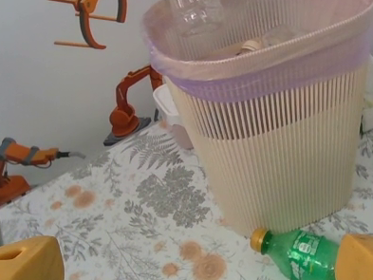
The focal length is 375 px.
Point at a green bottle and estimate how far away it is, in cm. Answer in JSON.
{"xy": [301, 256], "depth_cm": 43.1}
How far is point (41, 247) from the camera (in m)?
0.083
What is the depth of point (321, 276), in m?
0.421
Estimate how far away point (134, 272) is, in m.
0.532
